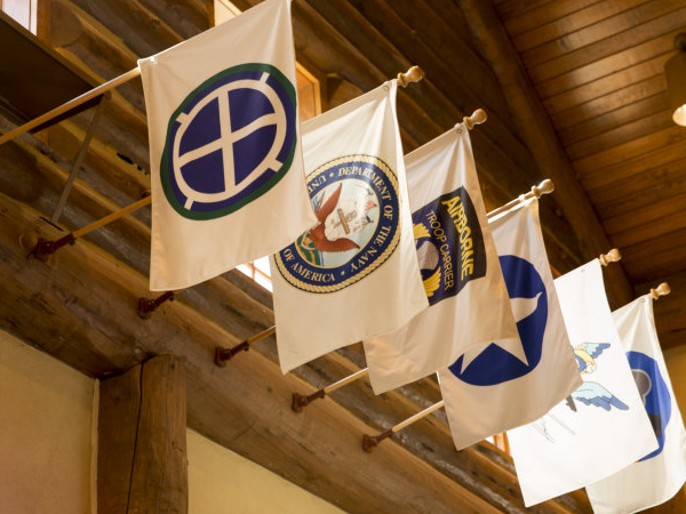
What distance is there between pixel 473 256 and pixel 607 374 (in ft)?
5.49

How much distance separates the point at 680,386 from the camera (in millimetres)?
11348

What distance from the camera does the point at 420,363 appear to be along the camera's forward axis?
504 cm

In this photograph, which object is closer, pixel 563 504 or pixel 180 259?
pixel 180 259

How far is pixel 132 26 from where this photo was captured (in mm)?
6169

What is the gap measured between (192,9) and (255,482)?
2.73 m

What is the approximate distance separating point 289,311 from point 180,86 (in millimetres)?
1040

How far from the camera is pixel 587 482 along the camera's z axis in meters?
6.25

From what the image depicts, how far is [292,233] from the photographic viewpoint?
4136mm

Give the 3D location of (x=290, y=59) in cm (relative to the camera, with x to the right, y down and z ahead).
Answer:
(-20, -75, 445)

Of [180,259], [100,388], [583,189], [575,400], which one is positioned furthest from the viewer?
[583,189]

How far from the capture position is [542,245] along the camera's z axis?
19.2ft

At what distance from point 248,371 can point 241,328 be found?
0.30 m

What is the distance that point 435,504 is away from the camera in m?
7.02

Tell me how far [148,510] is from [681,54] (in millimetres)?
7111

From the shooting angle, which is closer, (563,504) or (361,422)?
(361,422)

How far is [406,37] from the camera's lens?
30.9 ft

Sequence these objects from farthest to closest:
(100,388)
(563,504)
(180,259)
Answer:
(563,504) → (100,388) → (180,259)

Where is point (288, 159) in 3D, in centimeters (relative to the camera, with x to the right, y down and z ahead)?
(-20, -36, 424)

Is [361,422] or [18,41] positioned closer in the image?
[18,41]

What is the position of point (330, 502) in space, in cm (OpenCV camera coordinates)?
(-7, 135, 645)

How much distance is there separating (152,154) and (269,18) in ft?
2.29

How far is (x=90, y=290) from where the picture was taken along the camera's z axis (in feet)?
16.6
